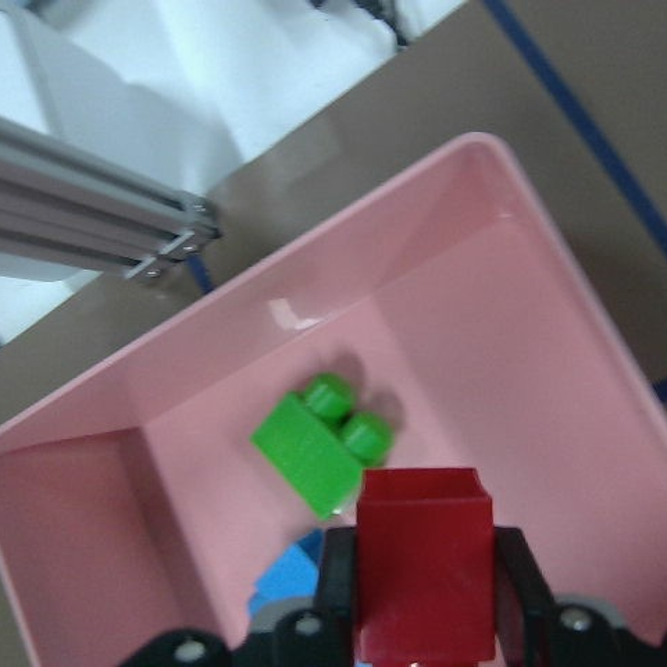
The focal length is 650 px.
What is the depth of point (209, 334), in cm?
32.8
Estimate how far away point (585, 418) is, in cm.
33.2
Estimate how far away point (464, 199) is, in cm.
30.7
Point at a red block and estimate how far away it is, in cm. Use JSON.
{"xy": [423, 520], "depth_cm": 13.5}
